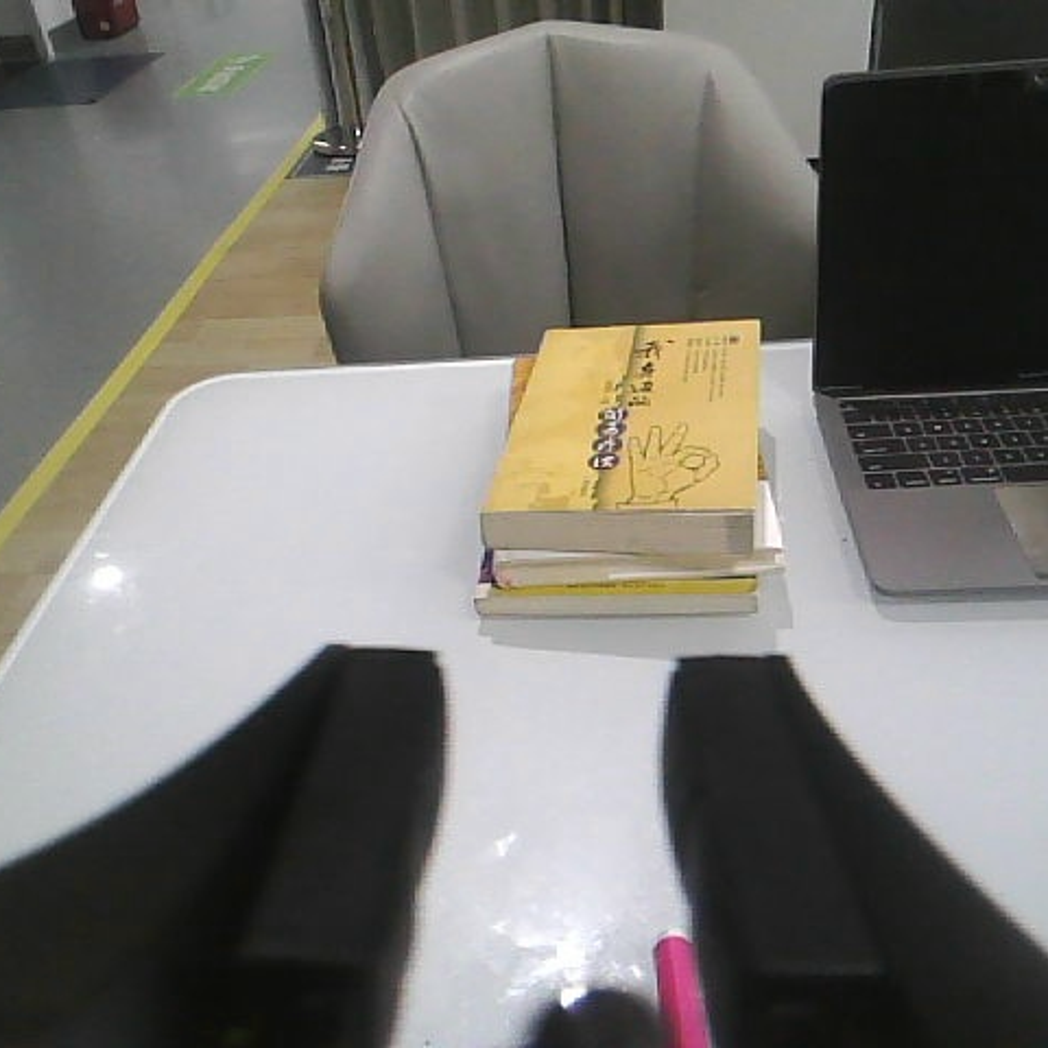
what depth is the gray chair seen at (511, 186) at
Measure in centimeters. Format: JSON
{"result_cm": 103.5}
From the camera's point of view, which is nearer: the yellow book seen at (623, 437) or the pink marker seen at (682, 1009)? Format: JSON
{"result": "pink marker"}
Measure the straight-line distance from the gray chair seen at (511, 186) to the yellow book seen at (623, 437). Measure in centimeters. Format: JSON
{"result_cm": 50.7}
